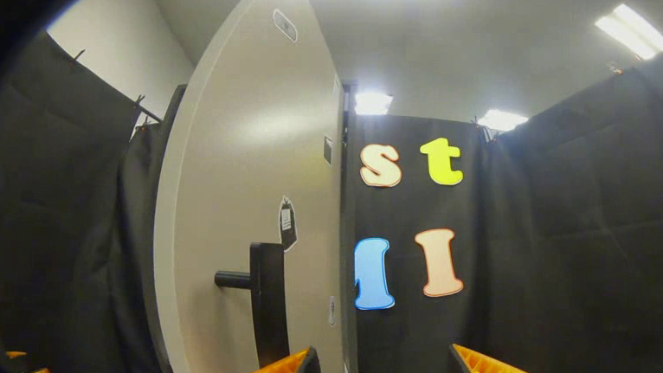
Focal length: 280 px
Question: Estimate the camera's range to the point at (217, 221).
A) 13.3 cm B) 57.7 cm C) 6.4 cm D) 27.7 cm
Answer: A)

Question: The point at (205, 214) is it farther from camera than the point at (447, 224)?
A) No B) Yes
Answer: A)

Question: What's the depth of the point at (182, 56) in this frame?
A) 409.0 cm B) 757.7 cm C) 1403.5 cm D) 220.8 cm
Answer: D)

